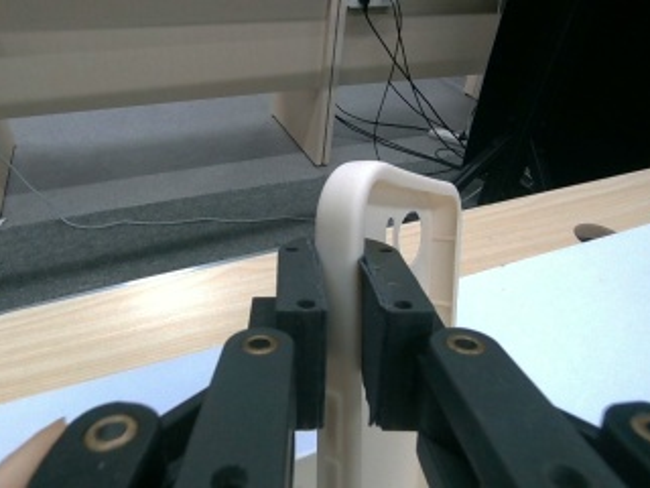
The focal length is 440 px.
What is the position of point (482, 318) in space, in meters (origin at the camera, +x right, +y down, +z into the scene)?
(0.111, 0.053, 0.320)

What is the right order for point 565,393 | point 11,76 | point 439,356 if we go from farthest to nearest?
1. point 11,76
2. point 565,393
3. point 439,356

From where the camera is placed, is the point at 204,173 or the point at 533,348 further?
the point at 204,173

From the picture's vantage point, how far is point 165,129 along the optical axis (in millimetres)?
1993

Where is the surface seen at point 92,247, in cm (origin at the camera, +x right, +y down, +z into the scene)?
(-72.8, 1.0, 133.3)

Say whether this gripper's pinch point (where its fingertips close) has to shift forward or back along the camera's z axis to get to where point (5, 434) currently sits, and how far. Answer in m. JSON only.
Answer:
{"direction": "forward", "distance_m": 0.109}

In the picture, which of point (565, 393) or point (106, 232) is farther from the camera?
point (106, 232)

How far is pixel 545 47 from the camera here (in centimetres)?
123.5

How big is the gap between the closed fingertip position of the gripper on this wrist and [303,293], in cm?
3.0

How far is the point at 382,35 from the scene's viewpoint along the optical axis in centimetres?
153.6

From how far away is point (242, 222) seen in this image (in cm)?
149.3

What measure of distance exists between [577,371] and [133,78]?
4.610 feet

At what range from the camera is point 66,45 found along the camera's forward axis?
119.1 cm

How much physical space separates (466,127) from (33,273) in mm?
1860

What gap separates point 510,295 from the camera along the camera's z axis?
341 mm

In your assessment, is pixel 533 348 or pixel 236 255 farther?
pixel 236 255

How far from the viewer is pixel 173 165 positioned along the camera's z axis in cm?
174.5

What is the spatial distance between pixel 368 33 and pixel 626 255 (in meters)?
1.34

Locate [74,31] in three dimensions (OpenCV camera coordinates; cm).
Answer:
(-69.8, -59.1, 117.7)

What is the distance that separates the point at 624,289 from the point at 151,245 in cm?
127.5

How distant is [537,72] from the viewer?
1276 millimetres

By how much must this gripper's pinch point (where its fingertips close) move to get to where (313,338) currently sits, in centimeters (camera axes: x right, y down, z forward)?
(-0.5, 0.9, -3.4)

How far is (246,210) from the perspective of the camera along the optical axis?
154.8 cm

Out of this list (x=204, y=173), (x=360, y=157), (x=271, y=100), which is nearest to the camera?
(x=204, y=173)

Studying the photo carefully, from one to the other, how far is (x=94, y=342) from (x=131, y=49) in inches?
48.87

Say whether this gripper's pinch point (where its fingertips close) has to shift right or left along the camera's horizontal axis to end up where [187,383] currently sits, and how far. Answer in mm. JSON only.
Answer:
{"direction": "left", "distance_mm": 83}

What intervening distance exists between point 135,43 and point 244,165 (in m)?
0.63
